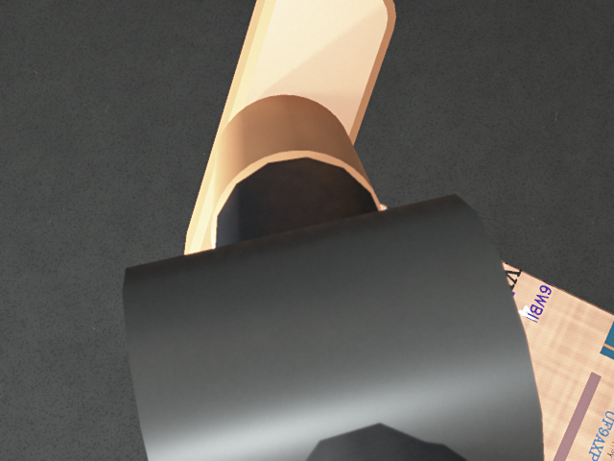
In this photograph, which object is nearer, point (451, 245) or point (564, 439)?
point (451, 245)

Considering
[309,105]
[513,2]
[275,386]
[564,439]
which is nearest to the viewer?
[275,386]

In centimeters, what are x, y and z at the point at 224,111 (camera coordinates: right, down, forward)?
(-2.8, -4.0, 32.5)

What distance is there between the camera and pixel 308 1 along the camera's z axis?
28.0 cm

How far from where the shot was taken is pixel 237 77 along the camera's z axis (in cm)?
31.0

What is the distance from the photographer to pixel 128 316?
0.145 metres

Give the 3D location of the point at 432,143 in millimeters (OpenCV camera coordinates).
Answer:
(187, -130, 1449)

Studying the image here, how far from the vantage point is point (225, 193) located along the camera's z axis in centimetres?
22.7

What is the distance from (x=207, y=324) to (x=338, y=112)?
0.521 ft

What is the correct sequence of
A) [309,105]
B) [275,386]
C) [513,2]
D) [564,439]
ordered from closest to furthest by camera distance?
[275,386], [309,105], [564,439], [513,2]

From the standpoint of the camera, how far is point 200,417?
0.449 ft

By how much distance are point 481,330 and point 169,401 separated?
4.6 centimetres

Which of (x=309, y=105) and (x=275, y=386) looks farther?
(x=309, y=105)

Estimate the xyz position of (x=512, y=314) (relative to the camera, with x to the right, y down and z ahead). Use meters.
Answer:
(0.030, 0.012, 0.141)

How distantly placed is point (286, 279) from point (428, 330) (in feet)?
0.075

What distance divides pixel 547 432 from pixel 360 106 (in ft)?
1.277

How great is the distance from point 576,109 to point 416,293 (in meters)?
1.394

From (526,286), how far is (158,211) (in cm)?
84.7

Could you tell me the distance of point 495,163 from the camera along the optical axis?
1434 mm

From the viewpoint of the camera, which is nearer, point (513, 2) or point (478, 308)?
point (478, 308)

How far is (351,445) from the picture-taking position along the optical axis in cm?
13.8

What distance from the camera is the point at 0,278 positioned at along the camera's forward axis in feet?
4.526

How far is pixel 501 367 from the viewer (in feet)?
0.460
